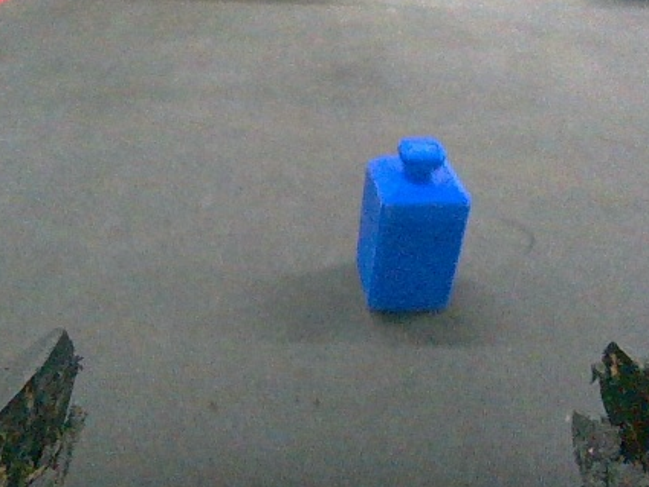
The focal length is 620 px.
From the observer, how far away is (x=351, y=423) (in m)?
0.284

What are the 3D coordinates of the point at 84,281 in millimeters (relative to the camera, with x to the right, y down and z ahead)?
(-139, 22, 351)

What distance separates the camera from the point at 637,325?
13.78 inches

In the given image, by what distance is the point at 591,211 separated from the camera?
0.454 m

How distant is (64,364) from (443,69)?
0.701 meters

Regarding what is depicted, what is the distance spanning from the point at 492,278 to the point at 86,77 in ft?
1.595

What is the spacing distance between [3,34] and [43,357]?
82.5 centimetres

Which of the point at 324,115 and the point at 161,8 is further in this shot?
the point at 161,8

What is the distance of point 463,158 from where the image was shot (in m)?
0.515

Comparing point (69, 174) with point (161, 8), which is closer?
point (69, 174)

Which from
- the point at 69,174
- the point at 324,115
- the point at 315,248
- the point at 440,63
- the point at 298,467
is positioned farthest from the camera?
the point at 440,63

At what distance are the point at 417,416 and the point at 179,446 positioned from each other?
108 millimetres

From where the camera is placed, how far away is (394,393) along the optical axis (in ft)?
0.982

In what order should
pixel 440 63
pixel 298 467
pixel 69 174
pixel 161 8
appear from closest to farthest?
pixel 298 467
pixel 69 174
pixel 440 63
pixel 161 8

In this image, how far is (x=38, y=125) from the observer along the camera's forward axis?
1.733 ft

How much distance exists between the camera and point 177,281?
1.169ft

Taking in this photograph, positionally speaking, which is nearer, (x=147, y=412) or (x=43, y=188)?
(x=147, y=412)

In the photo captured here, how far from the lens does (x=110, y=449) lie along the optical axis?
26.4 centimetres

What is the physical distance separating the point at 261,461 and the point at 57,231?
218 mm

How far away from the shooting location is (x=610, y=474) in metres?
0.096

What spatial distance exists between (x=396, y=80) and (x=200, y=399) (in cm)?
49.3

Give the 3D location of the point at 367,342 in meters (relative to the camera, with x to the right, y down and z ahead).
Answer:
(0.022, 0.051, 0.324)

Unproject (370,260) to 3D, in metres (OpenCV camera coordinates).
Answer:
(0.024, 0.009, 0.333)
